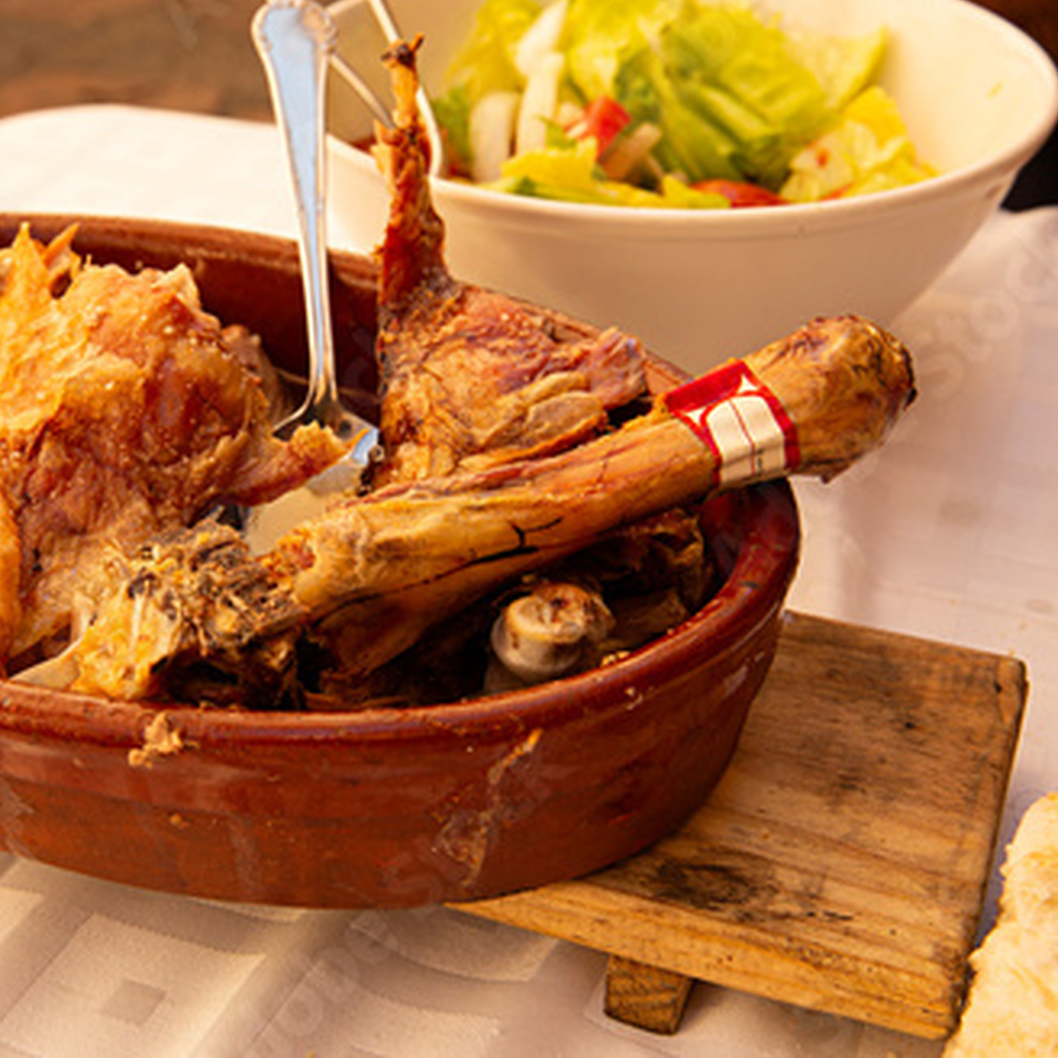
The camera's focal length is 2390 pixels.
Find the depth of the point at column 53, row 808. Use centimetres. 54.1
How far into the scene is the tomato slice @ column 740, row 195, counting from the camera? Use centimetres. 75.3
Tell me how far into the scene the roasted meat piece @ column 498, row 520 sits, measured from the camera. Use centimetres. 54.1
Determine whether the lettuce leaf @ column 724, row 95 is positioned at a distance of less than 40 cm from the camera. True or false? false
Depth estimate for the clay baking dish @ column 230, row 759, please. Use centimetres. 51.4
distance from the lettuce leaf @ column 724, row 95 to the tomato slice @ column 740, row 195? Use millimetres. 47
